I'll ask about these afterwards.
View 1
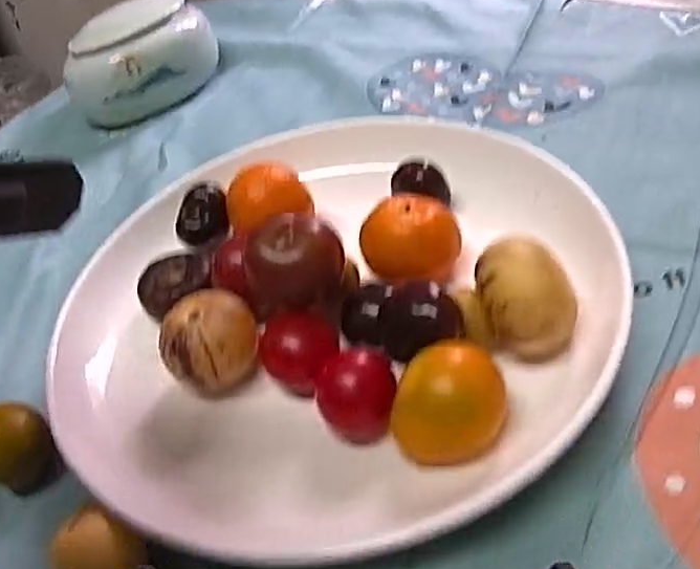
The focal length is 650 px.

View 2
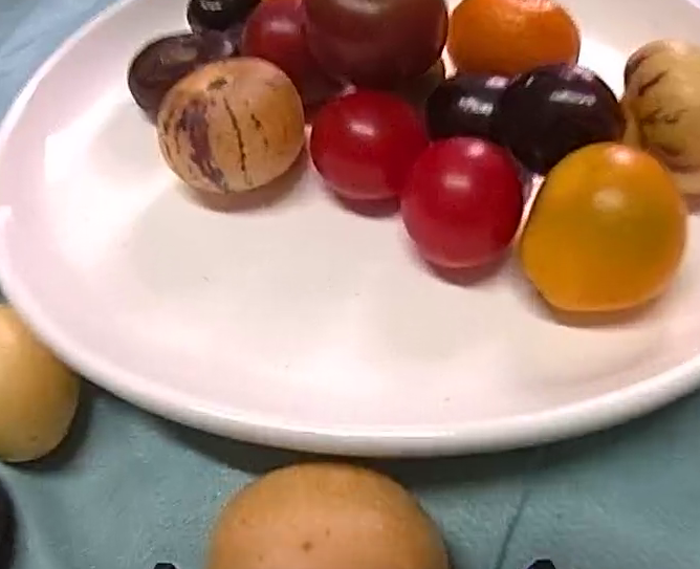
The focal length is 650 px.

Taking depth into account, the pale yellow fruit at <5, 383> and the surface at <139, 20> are 17.2 cm apart.
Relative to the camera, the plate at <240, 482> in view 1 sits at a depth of 23.5 cm.
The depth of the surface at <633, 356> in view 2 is 13.3 cm.
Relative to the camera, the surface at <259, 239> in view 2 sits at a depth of 17.9 cm.
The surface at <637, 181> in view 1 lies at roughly 33.4 cm from the camera.
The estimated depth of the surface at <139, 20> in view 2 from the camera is 24.0 cm.
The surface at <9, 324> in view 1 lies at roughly 34.3 cm from the camera.
